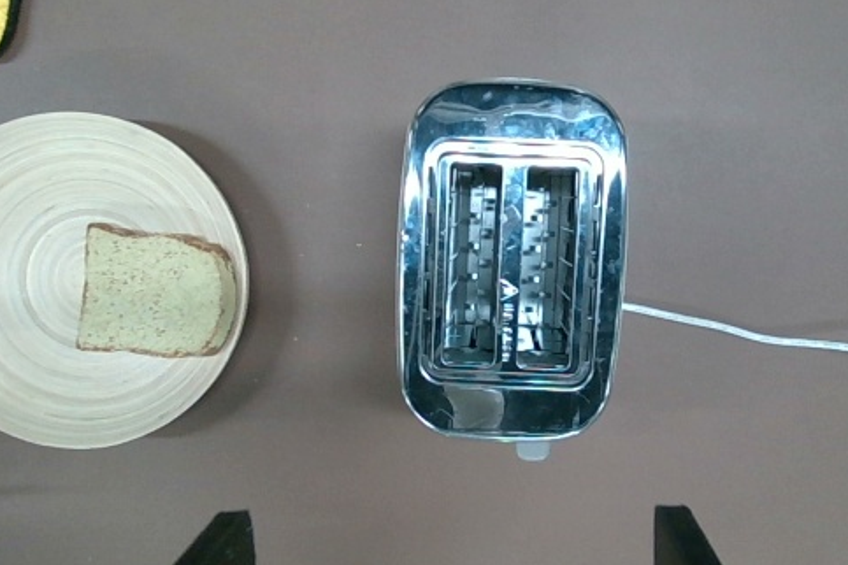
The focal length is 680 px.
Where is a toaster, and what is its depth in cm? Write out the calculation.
Pixel: (513, 279)
Endpoints: (512, 81), (512, 441)
Size in the image = 441 - 81 = 360 px
Real size ≈ 24.7 cm
Depth = focal length · real size / size in the image = 680 · 24.7 / 360 = 46.7 cm
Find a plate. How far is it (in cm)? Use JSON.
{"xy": [21, 358], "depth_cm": 64.7}
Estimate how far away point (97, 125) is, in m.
0.601
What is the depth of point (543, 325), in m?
0.488
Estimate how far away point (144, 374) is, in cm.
63.7
